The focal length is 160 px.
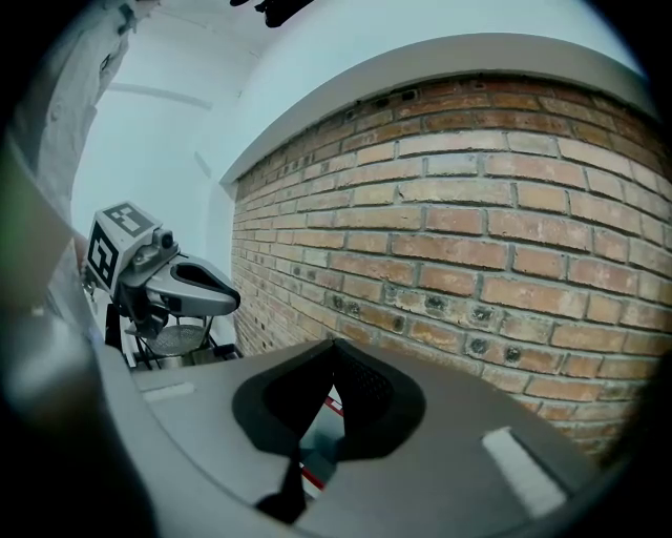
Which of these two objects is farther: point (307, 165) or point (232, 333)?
point (232, 333)

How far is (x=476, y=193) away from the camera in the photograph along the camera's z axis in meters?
0.229

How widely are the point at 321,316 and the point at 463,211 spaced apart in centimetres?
46.4

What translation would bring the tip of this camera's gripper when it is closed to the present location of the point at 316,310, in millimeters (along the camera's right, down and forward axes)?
(-53, 103, 398)

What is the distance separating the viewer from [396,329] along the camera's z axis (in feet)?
1.114

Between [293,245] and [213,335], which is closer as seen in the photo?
[293,245]

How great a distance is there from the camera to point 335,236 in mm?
450

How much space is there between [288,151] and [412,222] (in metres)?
0.636

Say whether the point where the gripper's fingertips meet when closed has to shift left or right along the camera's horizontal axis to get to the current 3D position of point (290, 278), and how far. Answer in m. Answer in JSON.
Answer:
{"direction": "left", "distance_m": 0.165}

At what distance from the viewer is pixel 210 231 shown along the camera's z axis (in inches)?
39.71

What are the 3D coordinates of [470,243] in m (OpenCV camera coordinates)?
(0.255, -0.037, 0.244)

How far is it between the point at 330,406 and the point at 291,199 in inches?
29.75

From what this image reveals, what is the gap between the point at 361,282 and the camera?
39.7 cm

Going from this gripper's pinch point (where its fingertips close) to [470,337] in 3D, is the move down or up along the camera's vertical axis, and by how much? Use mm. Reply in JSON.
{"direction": "down", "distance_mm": 94}

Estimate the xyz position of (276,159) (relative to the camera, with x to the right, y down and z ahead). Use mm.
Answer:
(-289, -513, 681)

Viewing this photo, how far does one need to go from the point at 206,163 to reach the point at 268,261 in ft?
3.355

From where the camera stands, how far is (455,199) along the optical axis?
10.10 inches

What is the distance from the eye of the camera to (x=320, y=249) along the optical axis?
1.623ft

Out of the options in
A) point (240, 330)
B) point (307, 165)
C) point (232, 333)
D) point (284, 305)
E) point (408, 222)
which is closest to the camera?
point (408, 222)

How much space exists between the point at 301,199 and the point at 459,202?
1.590 feet

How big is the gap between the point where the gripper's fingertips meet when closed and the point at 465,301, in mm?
295

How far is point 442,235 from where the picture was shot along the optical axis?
0.278 meters

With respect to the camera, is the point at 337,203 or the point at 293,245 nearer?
the point at 337,203

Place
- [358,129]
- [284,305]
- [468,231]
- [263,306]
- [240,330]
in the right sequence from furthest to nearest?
[240,330], [263,306], [284,305], [358,129], [468,231]

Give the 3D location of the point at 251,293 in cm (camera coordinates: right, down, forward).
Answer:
(-48.9, 18.2, 86.1)

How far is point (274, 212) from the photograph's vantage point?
67.4 centimetres

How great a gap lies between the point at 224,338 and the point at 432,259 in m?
1.600
